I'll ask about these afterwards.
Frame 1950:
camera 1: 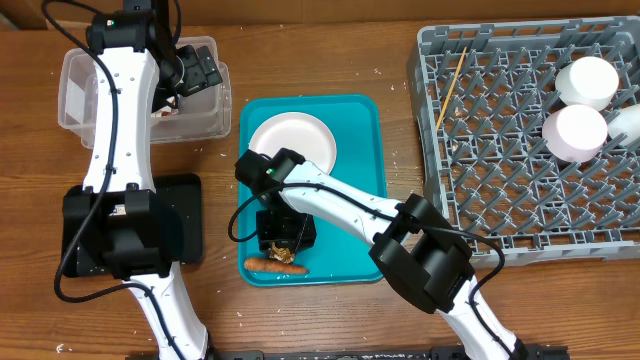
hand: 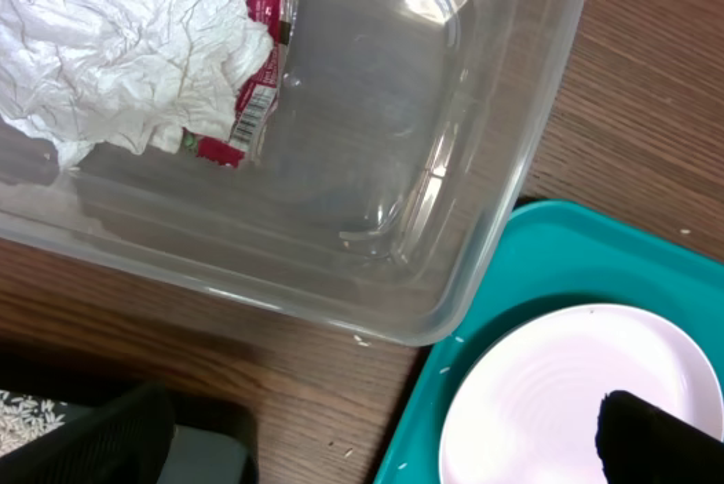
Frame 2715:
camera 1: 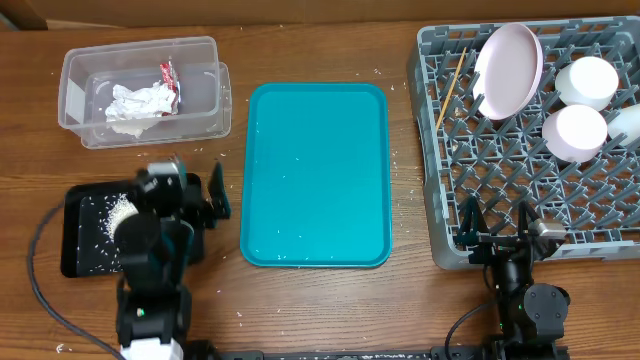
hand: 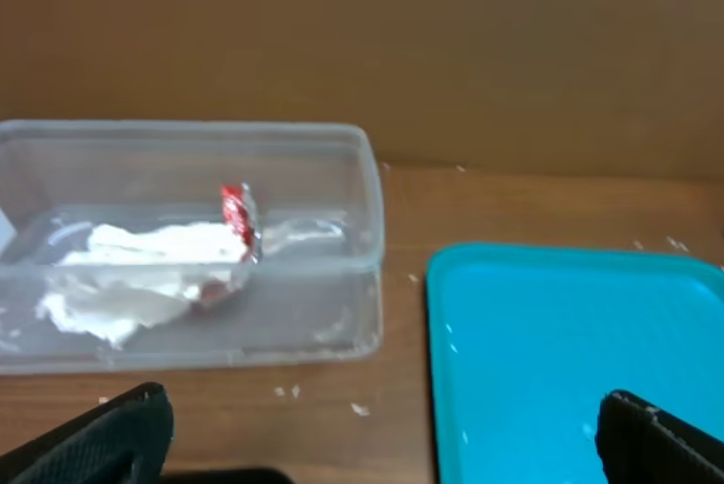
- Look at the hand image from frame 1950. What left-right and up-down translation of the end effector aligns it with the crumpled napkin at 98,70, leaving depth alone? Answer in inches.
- 4.9 inches to the left, 2.3 inches up
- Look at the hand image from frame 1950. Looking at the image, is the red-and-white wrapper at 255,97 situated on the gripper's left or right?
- left
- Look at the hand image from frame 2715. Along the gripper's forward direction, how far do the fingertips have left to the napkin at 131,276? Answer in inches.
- 6.8 inches
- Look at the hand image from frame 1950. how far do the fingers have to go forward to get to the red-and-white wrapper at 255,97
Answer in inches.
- 5.9 inches
